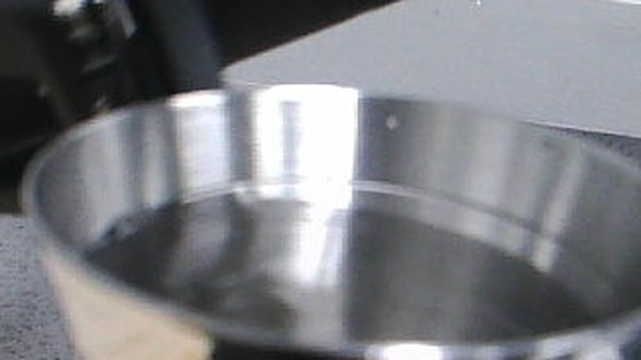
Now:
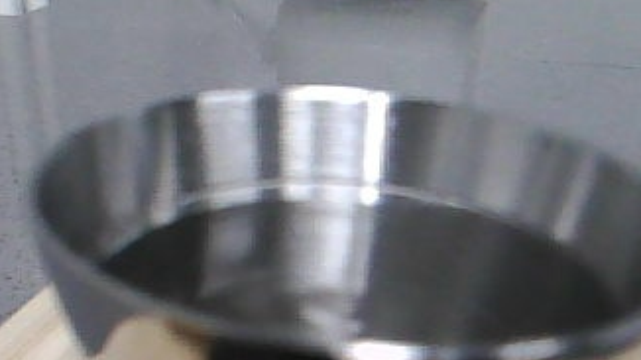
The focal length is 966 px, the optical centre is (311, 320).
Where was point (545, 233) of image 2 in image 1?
moved
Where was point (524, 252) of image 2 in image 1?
moved
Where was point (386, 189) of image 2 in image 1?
moved
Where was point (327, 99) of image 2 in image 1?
moved
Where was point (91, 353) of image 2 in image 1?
moved
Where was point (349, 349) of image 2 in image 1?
moved
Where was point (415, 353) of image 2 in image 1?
moved
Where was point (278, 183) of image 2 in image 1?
moved
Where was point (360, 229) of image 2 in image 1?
moved
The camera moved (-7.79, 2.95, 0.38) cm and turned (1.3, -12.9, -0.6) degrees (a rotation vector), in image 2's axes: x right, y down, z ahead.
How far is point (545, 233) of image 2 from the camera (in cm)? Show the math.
Match in image 1: it moved, so can't triangulate
Estimated depth ≈ 10.8 cm
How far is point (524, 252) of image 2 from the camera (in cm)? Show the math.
Match in image 1: it moved, so can't triangulate
Estimated depth ≈ 11.0 cm
